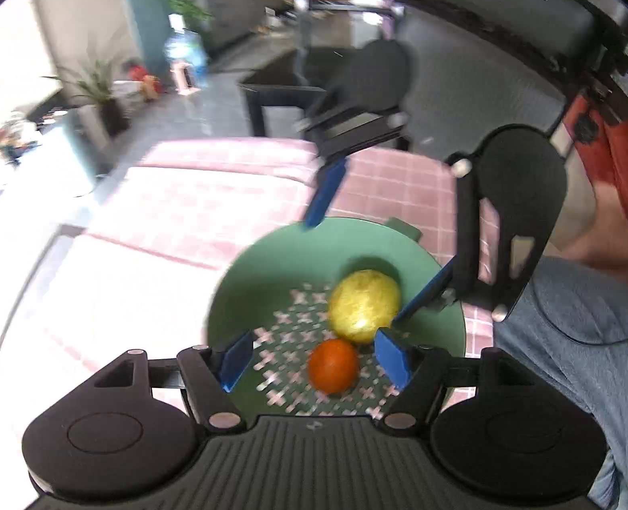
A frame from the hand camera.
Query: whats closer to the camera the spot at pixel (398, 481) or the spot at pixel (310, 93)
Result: The spot at pixel (398, 481) is closer to the camera.
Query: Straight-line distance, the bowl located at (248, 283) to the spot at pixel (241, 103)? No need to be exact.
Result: They're about 1550 millimeters apart.
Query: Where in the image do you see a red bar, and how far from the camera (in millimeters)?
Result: I can't spot any red bar.
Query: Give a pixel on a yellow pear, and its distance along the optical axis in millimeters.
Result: (364, 305), 205 millimeters
